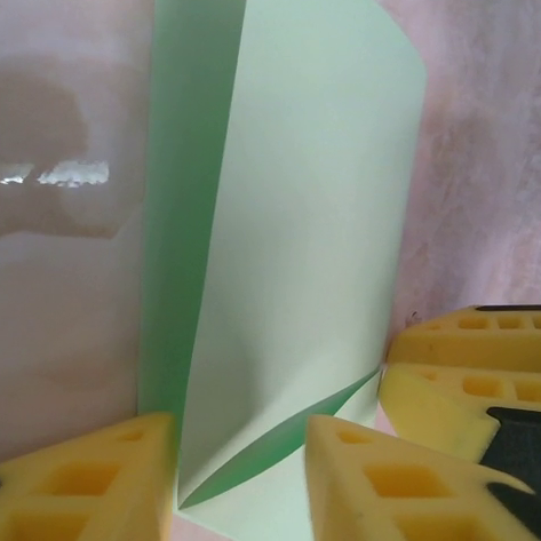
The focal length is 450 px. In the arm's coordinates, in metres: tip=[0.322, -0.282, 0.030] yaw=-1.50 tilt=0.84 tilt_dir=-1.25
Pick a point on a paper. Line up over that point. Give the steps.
Paper: at (280, 343)
Where the gripper would land: (227, 426)
Error right in the picture ≈ 0.016 m
Error up in the picture ≈ 0.014 m
Picture right, in the arm's axes = (cos(yaw), sin(yaw)) = (cos(-1.50), sin(-1.50)) = (0.071, -0.997)
Picture up, in the arm's axes = (-sin(yaw), cos(yaw)) = (0.997, 0.071)
Move = error right · picture right + error up · picture up = 0.016 · (0.071, -0.997) + 0.014 · (0.997, 0.071) = (0.015, -0.015) m
New position = tip + move = (0.322, -0.282) + (0.015, -0.015) = (0.337, -0.297) m
Length of the move = √(0.015² + (-0.015)²) = 0.021 m
Lined up to begin with (within 0.02 m)? 0.021 ≥ 0.02, so no
